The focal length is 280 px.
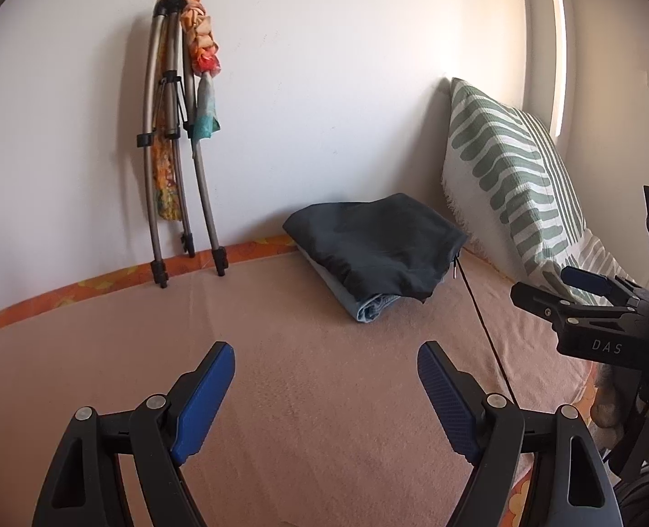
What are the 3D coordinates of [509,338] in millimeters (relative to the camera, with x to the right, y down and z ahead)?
(297, 119, 366)

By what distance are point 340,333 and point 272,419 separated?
0.154m

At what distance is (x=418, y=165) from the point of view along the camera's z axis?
26.98 inches

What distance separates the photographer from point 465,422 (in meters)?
0.064

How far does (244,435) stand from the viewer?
0.781ft

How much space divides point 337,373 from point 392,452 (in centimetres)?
11.8

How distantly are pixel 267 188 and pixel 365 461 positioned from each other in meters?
0.501

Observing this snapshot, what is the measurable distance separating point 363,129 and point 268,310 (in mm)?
438

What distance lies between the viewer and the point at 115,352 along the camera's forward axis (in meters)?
0.299

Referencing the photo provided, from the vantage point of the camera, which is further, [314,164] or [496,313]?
[314,164]

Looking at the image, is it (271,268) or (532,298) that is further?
(271,268)

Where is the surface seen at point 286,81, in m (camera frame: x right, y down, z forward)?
(-0.073, -0.348, 0.447)

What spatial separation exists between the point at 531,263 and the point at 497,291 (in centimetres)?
11.8

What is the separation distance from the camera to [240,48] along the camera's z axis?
1.223 ft

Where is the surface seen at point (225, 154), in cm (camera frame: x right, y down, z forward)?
(-18.6, -20.6, 47.3)

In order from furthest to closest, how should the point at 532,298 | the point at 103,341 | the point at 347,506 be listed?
1. the point at 103,341
2. the point at 347,506
3. the point at 532,298

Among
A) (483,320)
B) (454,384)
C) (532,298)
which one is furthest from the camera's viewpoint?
(483,320)

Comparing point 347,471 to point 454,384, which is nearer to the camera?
point 454,384

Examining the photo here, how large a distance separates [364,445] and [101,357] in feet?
1.198

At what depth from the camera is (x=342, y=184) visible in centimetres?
61.9

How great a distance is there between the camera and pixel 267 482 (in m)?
0.197

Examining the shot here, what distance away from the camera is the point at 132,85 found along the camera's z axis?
0.976ft

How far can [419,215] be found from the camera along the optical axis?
48.5cm
